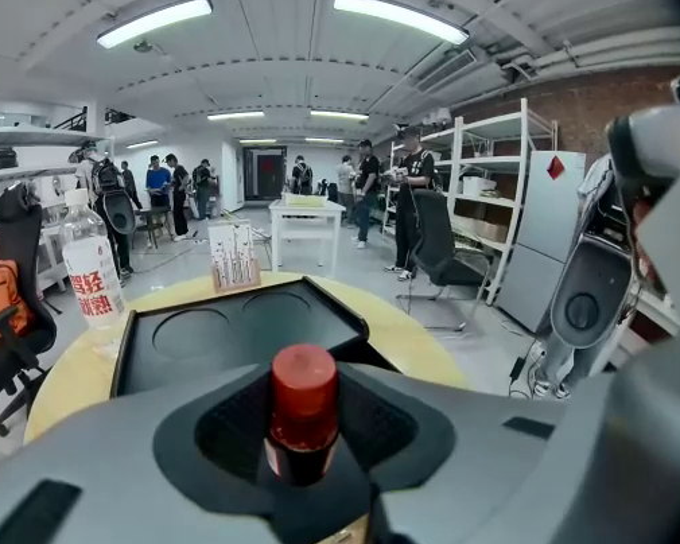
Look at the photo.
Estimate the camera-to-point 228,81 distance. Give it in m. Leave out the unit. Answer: 2.32
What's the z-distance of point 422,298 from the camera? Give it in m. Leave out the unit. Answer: 1.91
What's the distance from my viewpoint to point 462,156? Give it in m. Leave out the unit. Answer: 2.68
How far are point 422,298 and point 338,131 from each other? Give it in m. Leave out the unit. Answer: 4.99
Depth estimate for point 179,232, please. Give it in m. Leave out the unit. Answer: 3.02
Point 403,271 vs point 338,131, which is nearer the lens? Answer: point 403,271
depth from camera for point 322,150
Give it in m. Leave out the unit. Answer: 4.79
